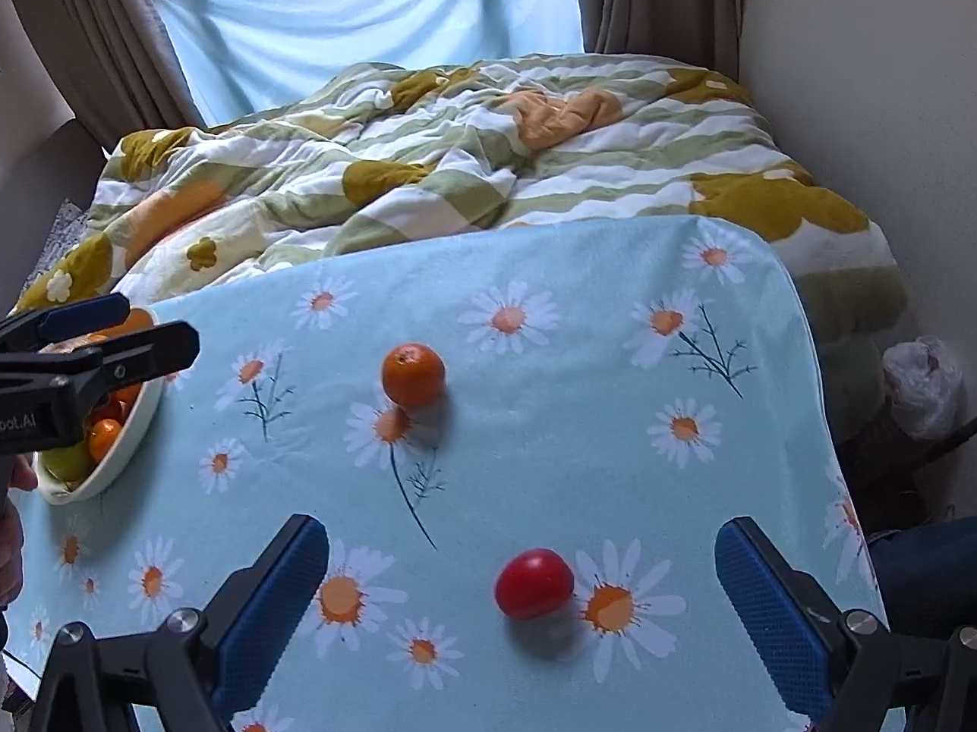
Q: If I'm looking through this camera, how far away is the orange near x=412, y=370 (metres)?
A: The distance between the lens and the orange near x=412, y=370 is 0.248 m.
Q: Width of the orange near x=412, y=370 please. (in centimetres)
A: From the image, the width of the orange near x=412, y=370 is estimated at 3.6 cm.
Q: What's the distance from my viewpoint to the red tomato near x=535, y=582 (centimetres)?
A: In this image, the depth of the red tomato near x=535, y=582 is roughly 18.5 cm.
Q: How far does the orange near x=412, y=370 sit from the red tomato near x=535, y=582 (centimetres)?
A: Going straight from the red tomato near x=535, y=582 to the orange near x=412, y=370 covers 12.9 cm.
